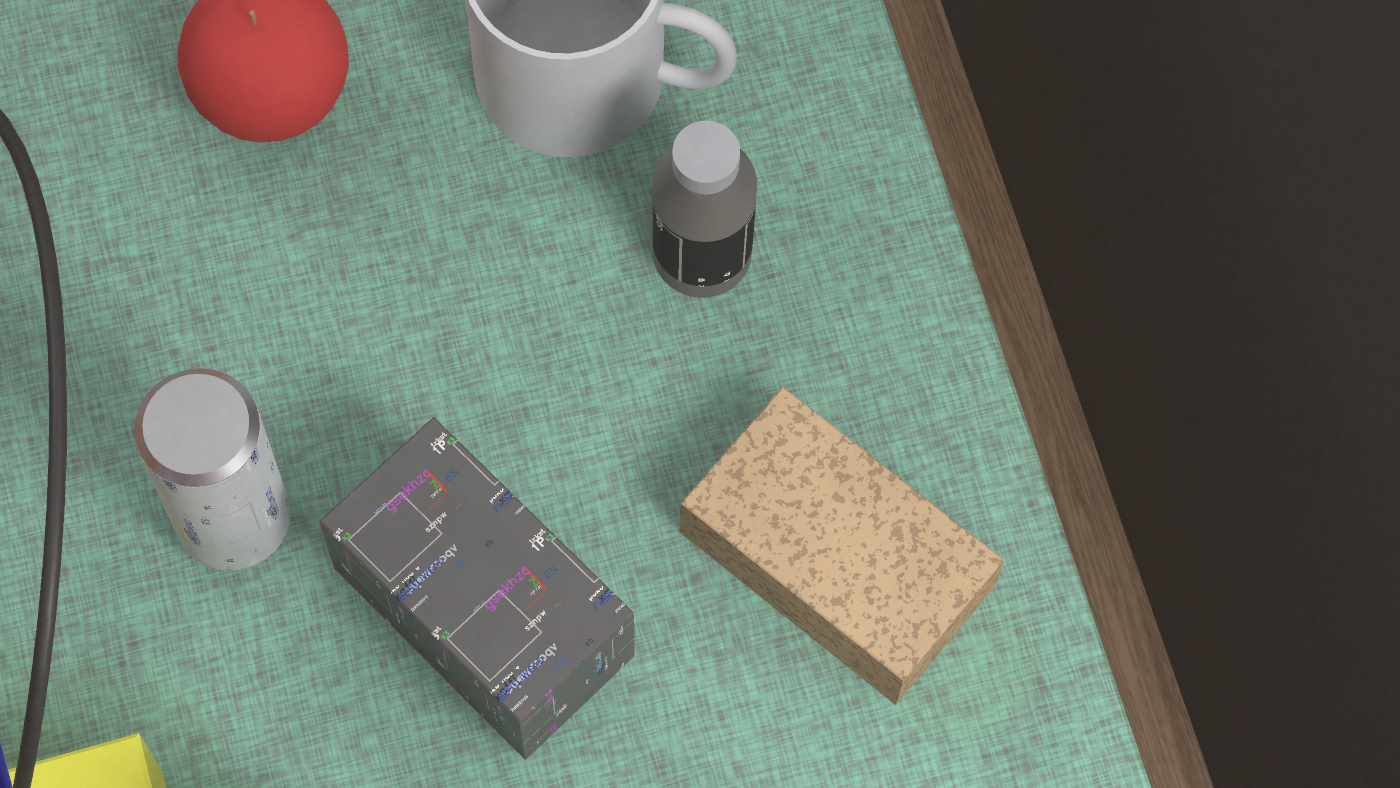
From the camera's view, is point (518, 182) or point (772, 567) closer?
point (772, 567)

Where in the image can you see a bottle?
(703, 211)

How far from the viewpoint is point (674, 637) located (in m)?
1.49

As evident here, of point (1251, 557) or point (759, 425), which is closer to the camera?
point (759, 425)

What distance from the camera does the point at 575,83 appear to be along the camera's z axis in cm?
149.3

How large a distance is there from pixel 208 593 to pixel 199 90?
23.4 centimetres

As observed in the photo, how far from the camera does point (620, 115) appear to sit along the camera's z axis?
1.54m

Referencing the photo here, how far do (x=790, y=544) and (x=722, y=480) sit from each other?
4.3cm

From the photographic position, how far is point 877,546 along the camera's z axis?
4.789 feet

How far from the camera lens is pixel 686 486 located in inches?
59.68

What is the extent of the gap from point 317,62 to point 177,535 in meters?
0.23

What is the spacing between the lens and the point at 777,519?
1.46 meters

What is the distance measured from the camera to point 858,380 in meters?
1.53

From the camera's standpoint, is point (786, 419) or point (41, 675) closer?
point (41, 675)

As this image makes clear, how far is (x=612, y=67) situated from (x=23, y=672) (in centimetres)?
38.3

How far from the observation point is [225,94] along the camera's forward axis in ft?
4.97

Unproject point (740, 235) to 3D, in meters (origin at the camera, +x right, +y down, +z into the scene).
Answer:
(0.018, -0.072, 1.492)

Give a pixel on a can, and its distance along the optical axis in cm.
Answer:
(213, 468), 137.5 cm

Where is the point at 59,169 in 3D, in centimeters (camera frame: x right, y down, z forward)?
(-30.7, -10.8, 156.4)
